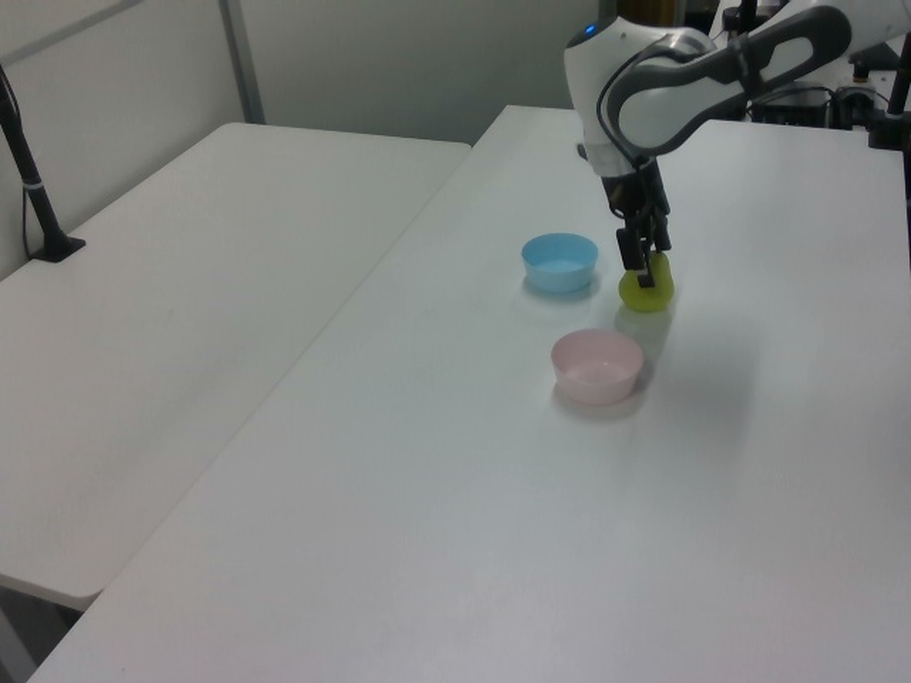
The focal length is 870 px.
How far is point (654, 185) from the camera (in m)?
1.127
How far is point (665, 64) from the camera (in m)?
0.951
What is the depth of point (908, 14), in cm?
84.7
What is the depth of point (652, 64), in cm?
95.8
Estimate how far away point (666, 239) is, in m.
1.240
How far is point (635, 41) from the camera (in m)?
1.019
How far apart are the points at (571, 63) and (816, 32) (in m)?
0.290
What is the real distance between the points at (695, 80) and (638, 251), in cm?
26.9
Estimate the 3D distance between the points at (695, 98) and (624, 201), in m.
0.226
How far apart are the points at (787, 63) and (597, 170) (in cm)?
29.8
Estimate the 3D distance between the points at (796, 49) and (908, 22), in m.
0.108
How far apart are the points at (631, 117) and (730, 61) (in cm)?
11.6
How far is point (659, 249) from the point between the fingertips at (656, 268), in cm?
4.5
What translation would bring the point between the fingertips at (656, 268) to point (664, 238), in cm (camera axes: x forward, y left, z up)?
1.7, -1.4, 4.4
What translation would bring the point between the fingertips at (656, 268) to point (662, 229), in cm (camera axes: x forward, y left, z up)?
0.9, -1.0, 5.5
